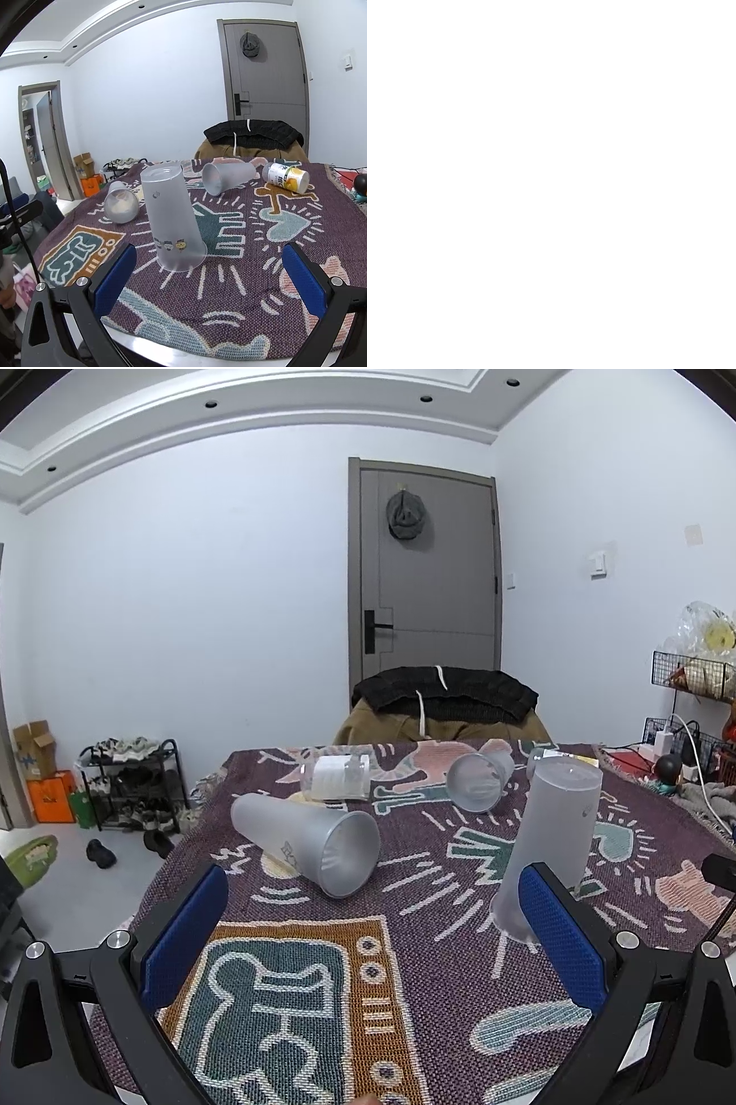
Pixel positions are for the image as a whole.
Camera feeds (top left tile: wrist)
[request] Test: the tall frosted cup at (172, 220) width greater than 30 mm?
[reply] yes
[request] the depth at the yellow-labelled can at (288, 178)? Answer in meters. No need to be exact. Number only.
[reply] 0.42
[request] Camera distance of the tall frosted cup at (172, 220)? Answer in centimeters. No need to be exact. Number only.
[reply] 22
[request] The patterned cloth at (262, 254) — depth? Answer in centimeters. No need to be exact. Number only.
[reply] 26
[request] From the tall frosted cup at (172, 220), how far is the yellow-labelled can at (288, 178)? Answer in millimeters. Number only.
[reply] 329
